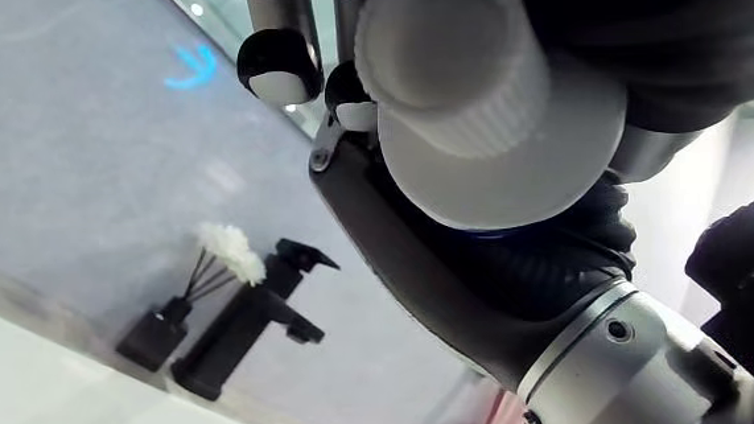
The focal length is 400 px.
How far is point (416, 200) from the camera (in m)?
0.078
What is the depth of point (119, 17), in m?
0.447
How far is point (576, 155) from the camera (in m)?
0.069
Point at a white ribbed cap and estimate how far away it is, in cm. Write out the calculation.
Position in the image: (450, 60)
Endpoints: (369, 92), (530, 26)
Span in the image = sqrt((530 - 369)^2 + (92 - 26)^2) = 174 px
Actual span: about 2.5 cm
Depth = focal length * actual span / span in the image = 400 * 2.5 / 174 = 5.7 cm
